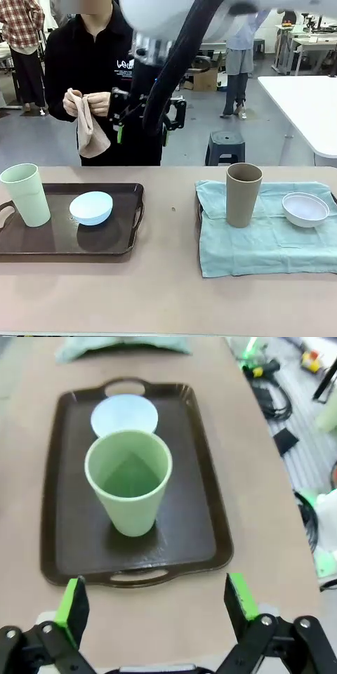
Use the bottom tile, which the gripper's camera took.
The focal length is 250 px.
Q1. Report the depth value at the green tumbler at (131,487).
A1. Somewhere near 36.4 centimeters.

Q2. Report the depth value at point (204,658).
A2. Somewhere near 32.3 centimeters.

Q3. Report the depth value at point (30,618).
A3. Somewhere near 31.7 centimeters.

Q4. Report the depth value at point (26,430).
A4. Somewhere near 45.9 centimeters.

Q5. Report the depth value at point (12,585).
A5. Somewhere near 33.4 centimeters.

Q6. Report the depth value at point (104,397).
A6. Somewhere near 49.9 centimeters.

